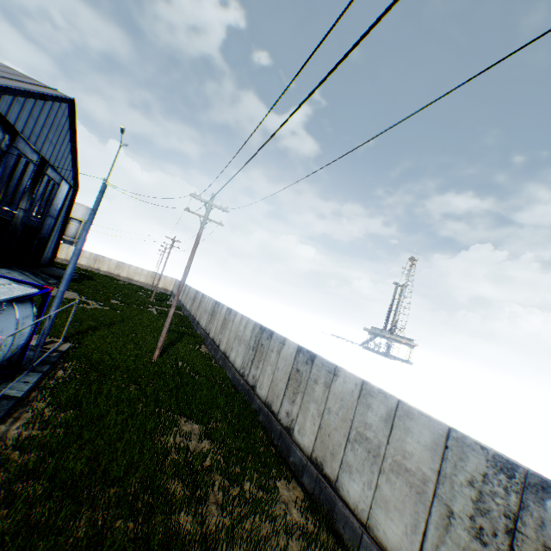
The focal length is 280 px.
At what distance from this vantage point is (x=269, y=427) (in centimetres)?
1088

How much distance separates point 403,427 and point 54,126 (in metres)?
34.0

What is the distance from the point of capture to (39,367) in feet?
33.5

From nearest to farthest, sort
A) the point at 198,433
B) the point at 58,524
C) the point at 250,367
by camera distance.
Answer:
1. the point at 58,524
2. the point at 198,433
3. the point at 250,367

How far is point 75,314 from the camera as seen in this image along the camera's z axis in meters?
18.9

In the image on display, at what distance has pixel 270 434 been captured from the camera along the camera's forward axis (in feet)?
34.9

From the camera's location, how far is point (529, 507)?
4.20 m

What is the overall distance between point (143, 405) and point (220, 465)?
11.9ft

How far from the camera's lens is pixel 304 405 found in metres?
9.52

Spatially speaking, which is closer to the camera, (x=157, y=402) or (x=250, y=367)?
(x=157, y=402)

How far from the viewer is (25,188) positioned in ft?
77.3

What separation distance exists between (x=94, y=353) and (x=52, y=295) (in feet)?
43.9

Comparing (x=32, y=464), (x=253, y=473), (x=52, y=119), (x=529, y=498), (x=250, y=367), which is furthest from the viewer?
(x=52, y=119)

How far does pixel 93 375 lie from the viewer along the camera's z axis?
10.9m

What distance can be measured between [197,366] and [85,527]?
11205mm

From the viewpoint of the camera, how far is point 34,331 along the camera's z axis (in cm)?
952

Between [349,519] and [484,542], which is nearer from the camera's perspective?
[484,542]

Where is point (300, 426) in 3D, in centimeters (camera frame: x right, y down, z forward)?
(83, 513, 936)

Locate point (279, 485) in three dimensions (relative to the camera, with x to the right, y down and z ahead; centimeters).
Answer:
(11, 624, 817)

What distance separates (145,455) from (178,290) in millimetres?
9060

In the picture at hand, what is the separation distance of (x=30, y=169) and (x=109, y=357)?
21.2m

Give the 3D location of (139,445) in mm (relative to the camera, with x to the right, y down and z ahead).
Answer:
(-3612, 4501, 7293)

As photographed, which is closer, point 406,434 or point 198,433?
point 406,434
